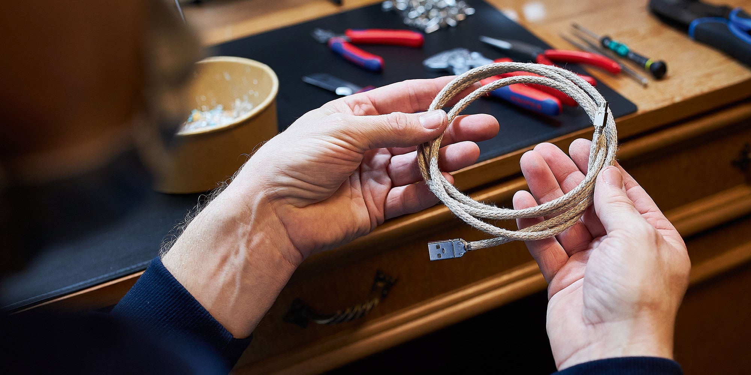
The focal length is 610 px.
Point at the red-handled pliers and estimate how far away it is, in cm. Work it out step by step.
Location: (555, 56)
Edges: (480, 39), (619, 69)
Size in pixels = sqrt((619 - 480)**2 + (69 - 39)**2) = 142 px
True size ~ 13.0 cm
Distance from the camera = focal length * true size / size in pixels = 610 * 13.0 / 142 = 55.8 cm
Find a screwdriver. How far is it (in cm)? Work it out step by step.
Location: (627, 52)
Edges: (571, 23), (664, 72)
Size in pixels = sqrt((664 - 571)**2 + (72 - 23)**2) = 105 px
True size ~ 9.6 cm
Distance from the camera = focal length * true size / size in pixels = 610 * 9.6 / 105 = 55.8 cm
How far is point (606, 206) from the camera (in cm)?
37.4
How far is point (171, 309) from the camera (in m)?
0.393
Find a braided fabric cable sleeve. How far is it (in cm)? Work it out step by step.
Location: (549, 209)
Edges: (431, 258), (585, 81)
Size in pixels = sqrt((585 - 431)**2 + (258 - 81)**2) = 235 px
True size ~ 15.8 cm
Distance from the camera = focal length * true size / size in pixels = 610 * 15.8 / 235 = 41.0 cm
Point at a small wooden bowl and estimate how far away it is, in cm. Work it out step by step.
Location: (225, 140)
Edges: (180, 192), (258, 62)
Size in pixels = sqrt((258 - 180)**2 + (192 - 62)**2) = 152 px
True size ~ 11.5 cm
Distance from the camera = focal length * true size / size in pixels = 610 * 11.5 / 152 = 46.2 cm
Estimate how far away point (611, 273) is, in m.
0.353
